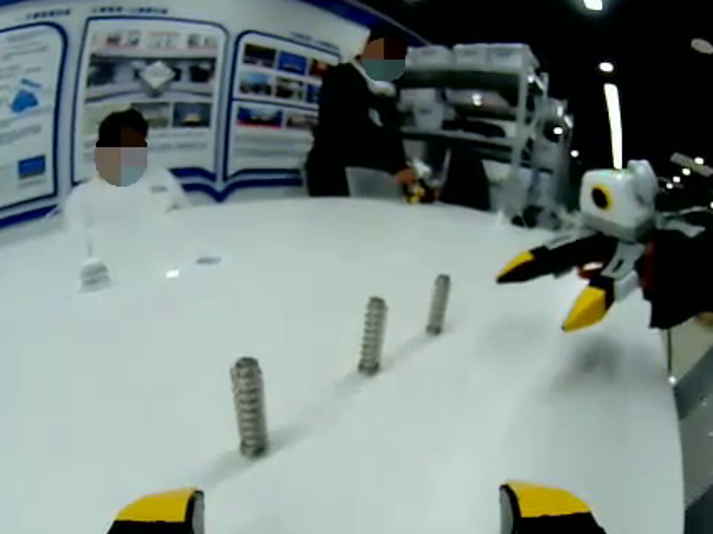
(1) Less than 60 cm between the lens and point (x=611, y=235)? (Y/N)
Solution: Y
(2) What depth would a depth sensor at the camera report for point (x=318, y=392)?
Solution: 22.6 cm
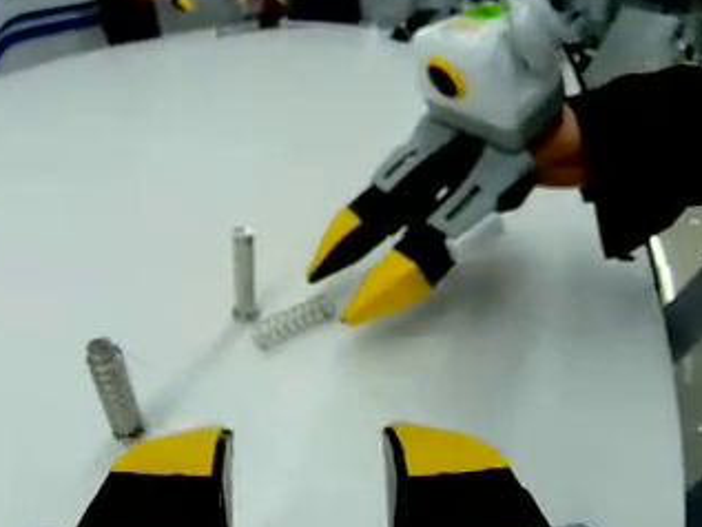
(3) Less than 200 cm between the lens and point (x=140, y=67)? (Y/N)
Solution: Y
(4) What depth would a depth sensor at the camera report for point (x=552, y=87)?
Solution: 22.1 cm
